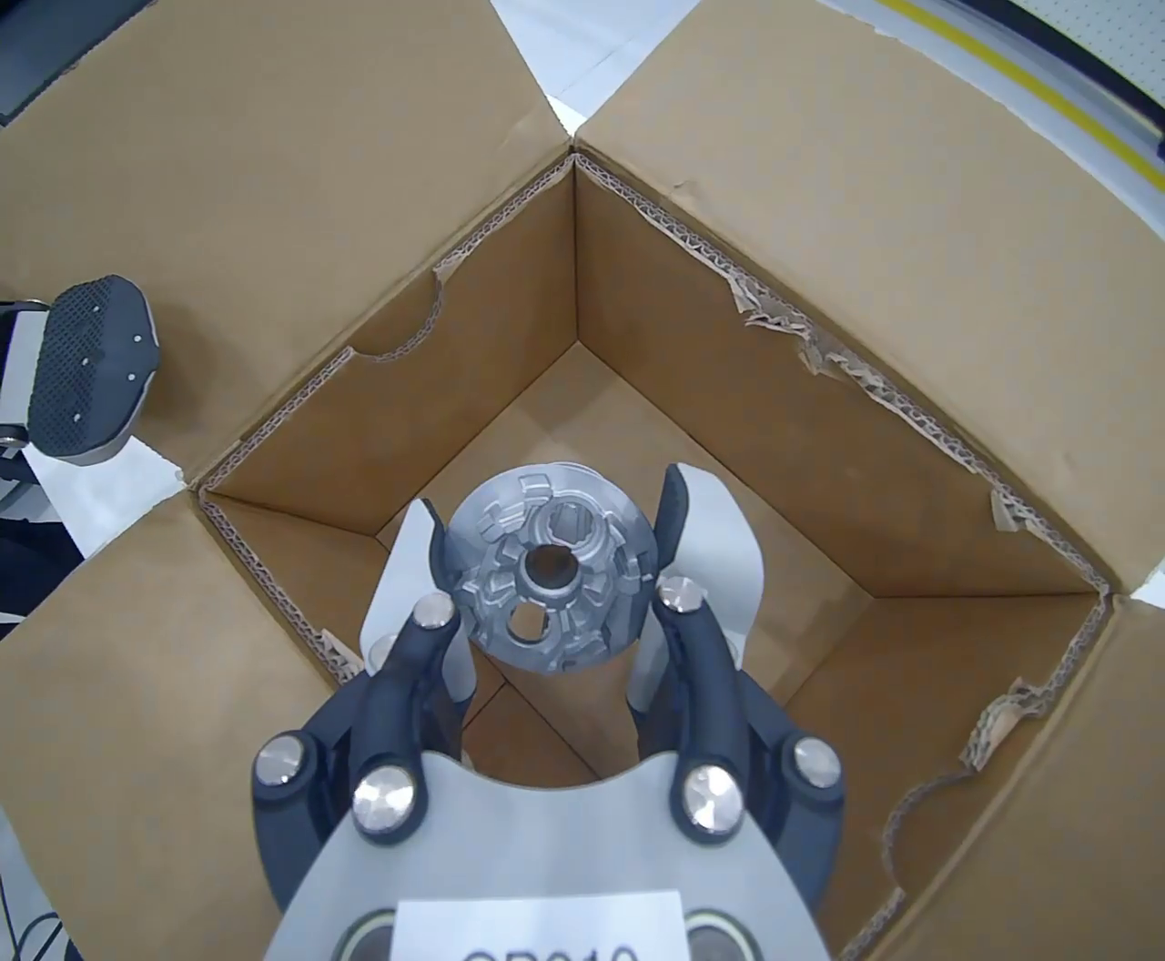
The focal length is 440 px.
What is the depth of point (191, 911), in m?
0.13
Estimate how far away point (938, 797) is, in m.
0.15
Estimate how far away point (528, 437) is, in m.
0.34
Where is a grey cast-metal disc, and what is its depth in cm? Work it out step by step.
Position in the image: (549, 567)
Opposite edges: (531, 465), (576, 669)
Apparent span = √((576 − 531)² + (669 − 465)²) = 209 px
Actual span ≈ 5.3 cm
Distance = focal length × actual span / apparent span = 440 × 5.3 / 209 = 11.2 cm
